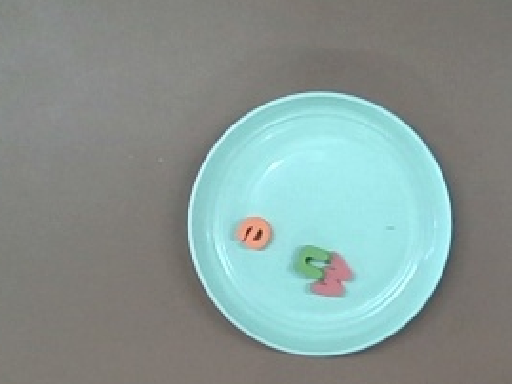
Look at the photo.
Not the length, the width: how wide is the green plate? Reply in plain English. I'd estimate 19.9 centimeters.
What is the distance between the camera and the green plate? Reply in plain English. The depth is 56.6 centimeters.
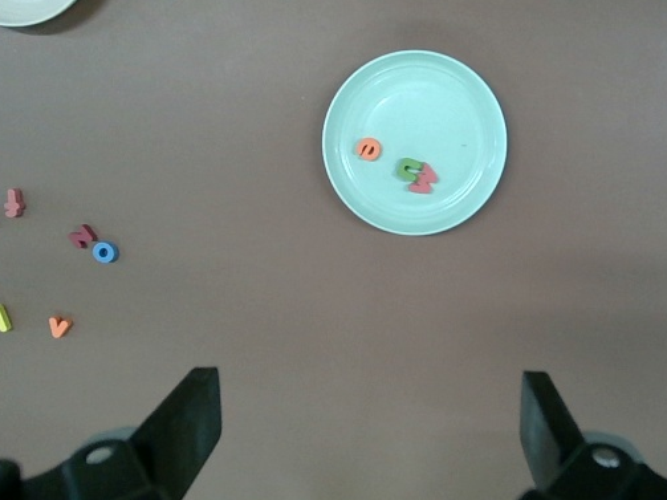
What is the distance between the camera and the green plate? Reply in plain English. The depth is 56.5 centimeters.
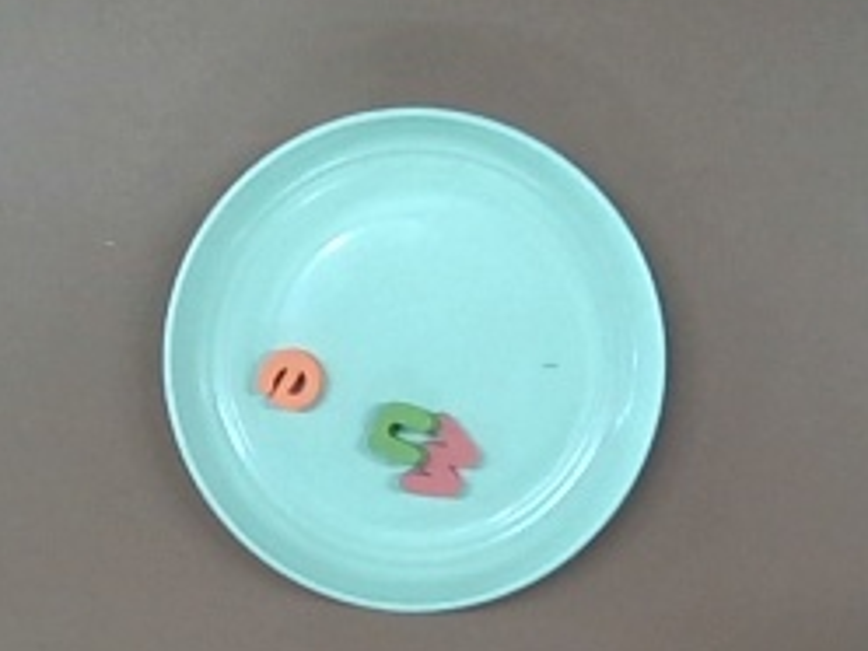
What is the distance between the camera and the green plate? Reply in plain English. The depth is 54.6 centimeters.
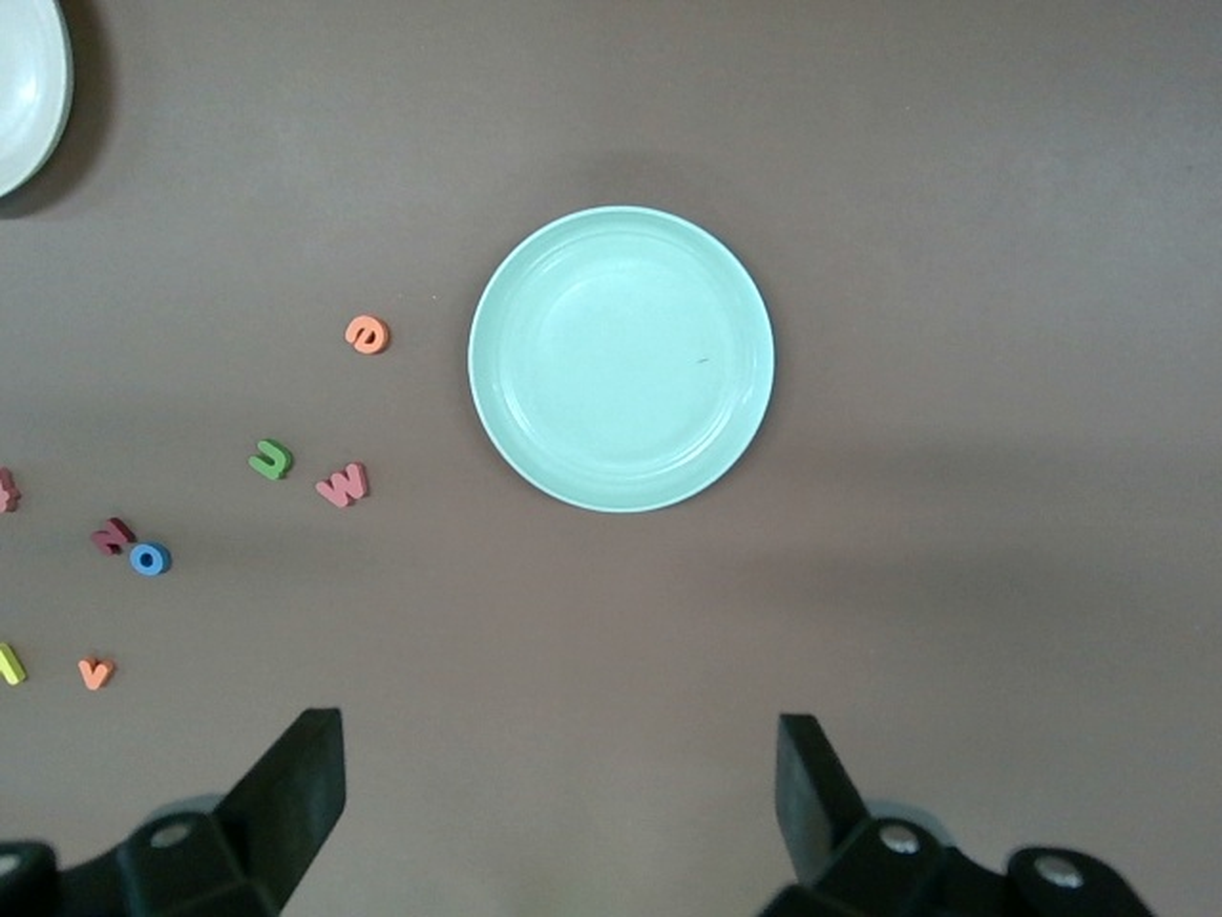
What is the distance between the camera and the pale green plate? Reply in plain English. The depth is 50.0 centimeters.
